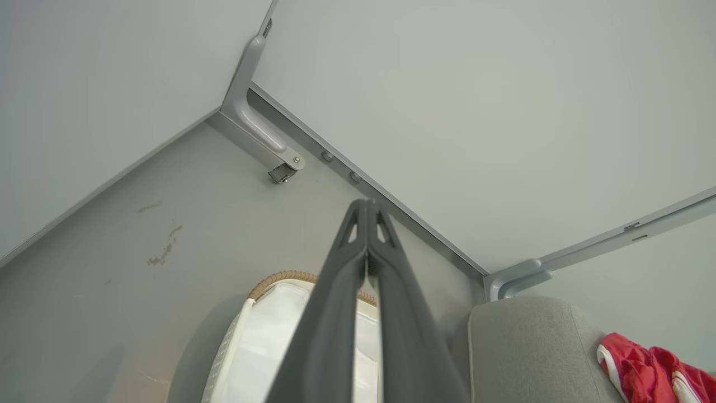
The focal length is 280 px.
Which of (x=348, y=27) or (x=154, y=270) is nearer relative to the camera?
(x=154, y=270)

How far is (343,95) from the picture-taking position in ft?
2.040

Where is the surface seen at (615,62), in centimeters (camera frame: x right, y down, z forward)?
(45.7, -23.2, 46.7)

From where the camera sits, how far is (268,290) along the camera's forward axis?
1.268 feet

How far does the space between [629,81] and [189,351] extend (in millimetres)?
869

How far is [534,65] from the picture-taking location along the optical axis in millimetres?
501

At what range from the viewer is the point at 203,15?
1.003 ft

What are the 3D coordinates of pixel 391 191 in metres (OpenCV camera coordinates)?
(0.093, -0.004, 0.771)

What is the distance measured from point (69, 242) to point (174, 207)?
14.8cm

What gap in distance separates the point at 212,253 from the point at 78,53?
361 millimetres

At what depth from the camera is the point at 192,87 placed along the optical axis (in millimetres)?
400

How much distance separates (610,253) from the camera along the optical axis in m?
0.738

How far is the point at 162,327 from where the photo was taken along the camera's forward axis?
1.278 feet

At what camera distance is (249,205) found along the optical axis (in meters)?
0.576

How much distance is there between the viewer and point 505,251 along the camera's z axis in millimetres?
824

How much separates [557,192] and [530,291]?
425 mm

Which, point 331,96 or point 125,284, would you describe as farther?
point 331,96

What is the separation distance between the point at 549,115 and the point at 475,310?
1.552ft

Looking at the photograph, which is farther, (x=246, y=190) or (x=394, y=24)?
(x=246, y=190)

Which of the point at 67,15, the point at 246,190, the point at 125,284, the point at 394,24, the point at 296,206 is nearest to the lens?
the point at 67,15

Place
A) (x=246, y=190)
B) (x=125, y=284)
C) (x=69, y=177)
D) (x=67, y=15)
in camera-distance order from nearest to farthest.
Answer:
(x=67, y=15) → (x=69, y=177) → (x=125, y=284) → (x=246, y=190)

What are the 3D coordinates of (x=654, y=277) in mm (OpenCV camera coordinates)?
(851, 243, 749)

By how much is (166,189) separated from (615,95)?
85.1cm
